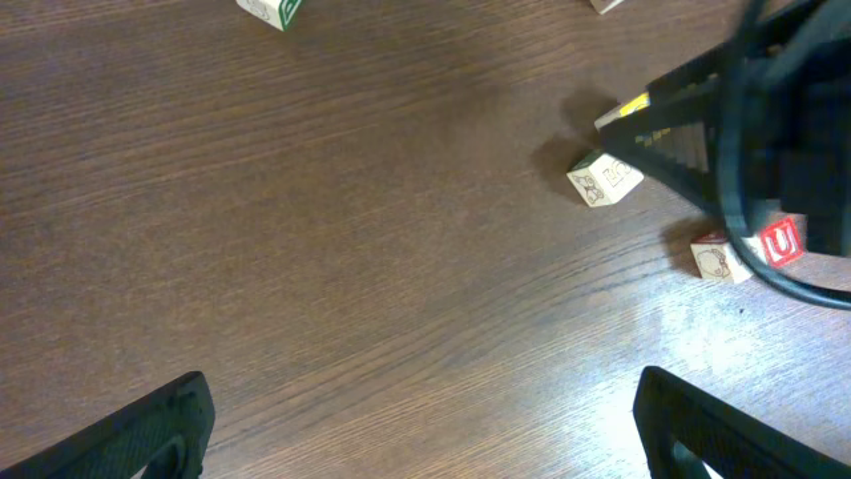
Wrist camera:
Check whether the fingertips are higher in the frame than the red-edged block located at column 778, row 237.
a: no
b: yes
a
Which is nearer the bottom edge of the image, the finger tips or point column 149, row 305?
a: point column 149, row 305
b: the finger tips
b
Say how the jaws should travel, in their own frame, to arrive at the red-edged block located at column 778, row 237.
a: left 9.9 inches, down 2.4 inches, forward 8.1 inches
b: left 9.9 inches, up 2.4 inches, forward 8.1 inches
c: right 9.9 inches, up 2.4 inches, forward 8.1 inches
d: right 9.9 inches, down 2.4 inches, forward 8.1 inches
d
